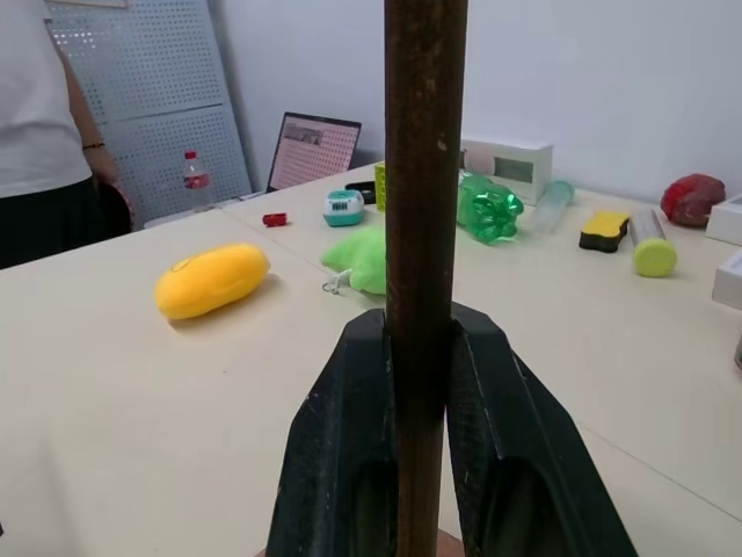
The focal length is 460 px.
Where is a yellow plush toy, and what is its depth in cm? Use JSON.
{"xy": [215, 277], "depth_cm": 41.4}
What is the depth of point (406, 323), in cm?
8.2
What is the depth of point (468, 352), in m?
0.074
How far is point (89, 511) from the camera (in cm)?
25.0
